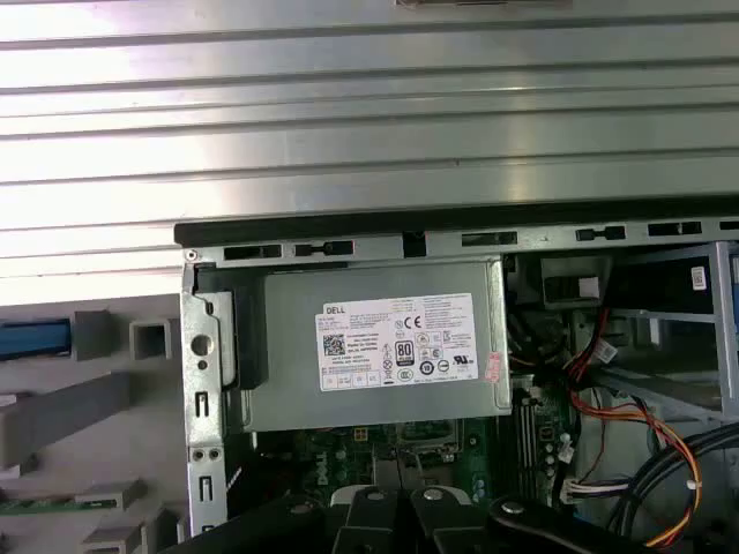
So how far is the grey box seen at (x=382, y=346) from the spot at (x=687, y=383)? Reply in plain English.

Measured point to point, the grey box seen at (x=382, y=346) and the spot at (x=687, y=383) are 19.9 centimeters apart.

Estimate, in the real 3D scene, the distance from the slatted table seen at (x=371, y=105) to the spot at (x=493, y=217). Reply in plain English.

The segment joining the slatted table seen at (x=371, y=105) and the spot at (x=493, y=217) has a length of 21.4 centimeters.

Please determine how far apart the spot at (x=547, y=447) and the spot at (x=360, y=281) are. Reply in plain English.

Going straight from the spot at (x=547, y=447) to the spot at (x=360, y=281) covers 23.1 centimeters.

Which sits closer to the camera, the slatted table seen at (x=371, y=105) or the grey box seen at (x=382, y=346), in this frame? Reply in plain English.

Comparing the slatted table seen at (x=371, y=105) and the grey box seen at (x=382, y=346), the smaller distance from the camera belongs to the grey box.

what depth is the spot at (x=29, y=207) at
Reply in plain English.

The range from the camera to the spot at (x=29, y=207) is 37.6 centimeters.

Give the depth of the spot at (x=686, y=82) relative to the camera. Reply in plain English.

In this image, the depth of the spot at (x=686, y=82) is roughly 39.1 centimeters.

